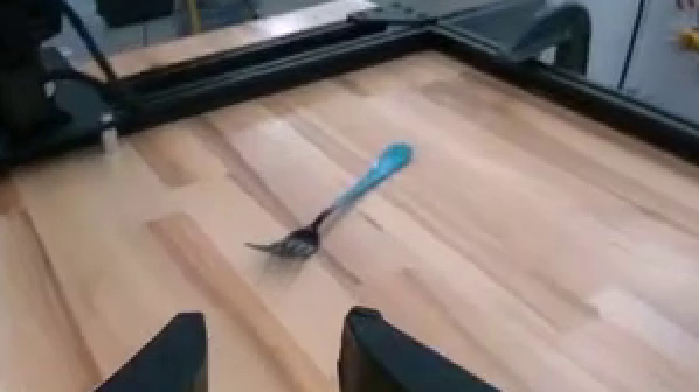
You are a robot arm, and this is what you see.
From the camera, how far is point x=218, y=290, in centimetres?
The range from the camera to point x=218, y=290 is 41.1 centimetres.

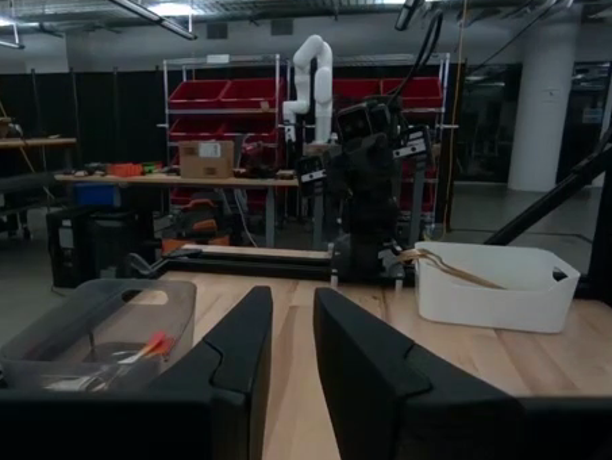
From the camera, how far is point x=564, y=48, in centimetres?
The range from the camera to point x=564, y=48 is 510.3 centimetres.

